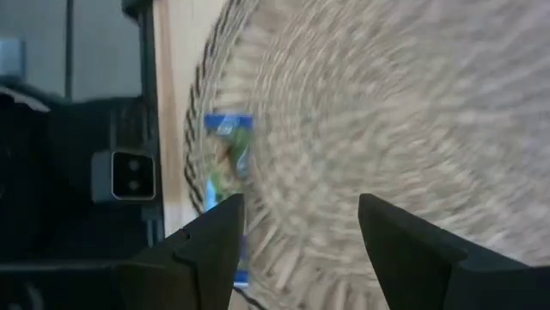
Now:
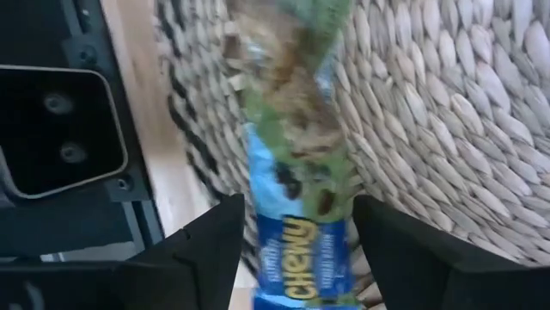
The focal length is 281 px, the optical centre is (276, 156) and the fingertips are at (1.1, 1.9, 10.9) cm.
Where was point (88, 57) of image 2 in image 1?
[148, 150]
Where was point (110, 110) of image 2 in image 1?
[152, 172]
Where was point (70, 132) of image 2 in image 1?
[135, 176]
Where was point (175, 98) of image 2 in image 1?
[188, 169]
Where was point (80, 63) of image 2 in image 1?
[145, 152]
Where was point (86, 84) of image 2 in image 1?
[145, 159]
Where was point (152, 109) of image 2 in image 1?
[172, 176]
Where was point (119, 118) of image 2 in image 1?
[155, 176]
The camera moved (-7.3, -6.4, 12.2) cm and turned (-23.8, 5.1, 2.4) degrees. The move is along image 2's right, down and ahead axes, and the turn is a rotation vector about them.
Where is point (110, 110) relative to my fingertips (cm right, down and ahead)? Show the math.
Same point in image 1: (152, 172)
Lens distortion: small
With the camera's turn undone = (152, 172) rotated by (23.8, -5.1, -2.4) degrees = (110, 55)
Disparity in y = 55 − 110 = -55 px
Pixels from centre = 55 − 156 = -101 px
Depth = (focal length × move down − pixels from centre × move ahead) ÷ disparity = (281 × (-6.4) − (-101) × 12.2) ÷ (-55) = (-1798.4 − (-1232.2)) ÷ (-55) = -566.2 ÷ (-55) = 10.3 cm
Right of the camera = (x − centre x) × depth ÷ focal length = (110 − 276) × 10.3 ÷ 281 = -6.1 cm
Down from the camera = (y − centre y) × depth ÷ focal length = (110 − 156) × 10.3 ÷ 281 = -1.7 cm
From the fingertips = (right, down, depth) − fingertips = (-6.1, -1.7, 10.3) − (1.1, 1.9, 10.9) = (-7.2, -3.6, -0.6) cm
Between the fingers? no
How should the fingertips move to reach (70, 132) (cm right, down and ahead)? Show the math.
Same point in image 1: (135, 176)
Lens distortion: small
With the camera's turn undone = (135, 176) rotated by (23.8, -5.1, -2.4) degrees = (91, 60)
Disparity in y = 60 − 132 = -72 px
Pixels from centre = 60 − 156 = -96 px
Depth = (focal length × move down − pixels from centre × move ahead) ÷ disparity = (281 × (-6.4) − (-96) × 12.2) ÷ (-72) = (-1798.4 − (-1171.2)) ÷ (-72) = -627.2 ÷ (-72) = 8.7 cm
Right of the camera = (x − centre x) × depth ÷ focal length = (70 − 276) × 8.7 ÷ 281 = -6.4 cm
Down from the camera = (y − centre y) × depth ÷ focal length = (132 − 156) × 8.7 ÷ 281 = -0.7 cm
From the fingertips = (right, down, depth) − fingertips = (-6.4, -0.7, 8.7) − (1.1, 1.9, 10.9) = (-7.5, -2.6, -2.2) cm
Between the fingers? no
